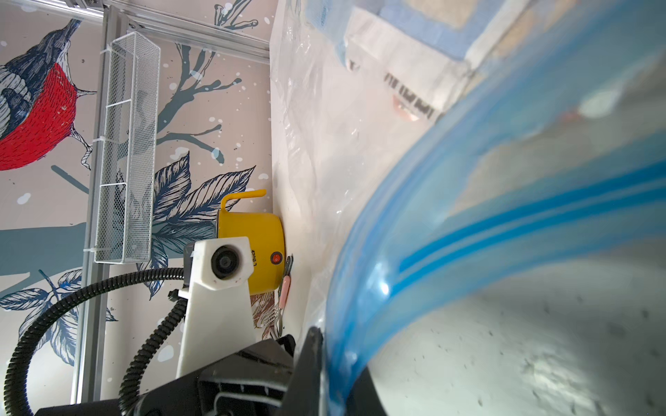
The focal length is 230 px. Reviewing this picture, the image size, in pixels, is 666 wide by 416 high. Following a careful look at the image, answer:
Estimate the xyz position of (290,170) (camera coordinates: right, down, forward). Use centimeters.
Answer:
(-7.5, -6.1, 43.2)

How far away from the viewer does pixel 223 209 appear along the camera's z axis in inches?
18.27

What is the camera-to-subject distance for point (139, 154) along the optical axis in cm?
50.9

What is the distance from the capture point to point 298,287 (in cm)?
38.3

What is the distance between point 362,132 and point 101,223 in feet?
1.892

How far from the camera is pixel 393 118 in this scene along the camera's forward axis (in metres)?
0.141

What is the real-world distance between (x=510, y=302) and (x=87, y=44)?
2.853ft

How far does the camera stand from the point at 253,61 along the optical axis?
2.266ft

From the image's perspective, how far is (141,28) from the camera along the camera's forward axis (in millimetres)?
575

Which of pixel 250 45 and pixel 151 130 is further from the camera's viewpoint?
pixel 250 45

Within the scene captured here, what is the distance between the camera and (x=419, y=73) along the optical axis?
0.119m

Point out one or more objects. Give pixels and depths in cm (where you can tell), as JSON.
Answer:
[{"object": "pink-handled fork", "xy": [283, 295], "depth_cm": 44.9}, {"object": "blue zip strip", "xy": [490, 223]}]

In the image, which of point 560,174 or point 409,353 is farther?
point 409,353

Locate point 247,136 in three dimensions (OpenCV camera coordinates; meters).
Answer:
(-0.236, -0.185, 0.665)

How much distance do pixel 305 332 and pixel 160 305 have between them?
41.5cm

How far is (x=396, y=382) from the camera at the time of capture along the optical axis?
16.0 cm

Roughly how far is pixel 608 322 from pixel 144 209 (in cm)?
64.4
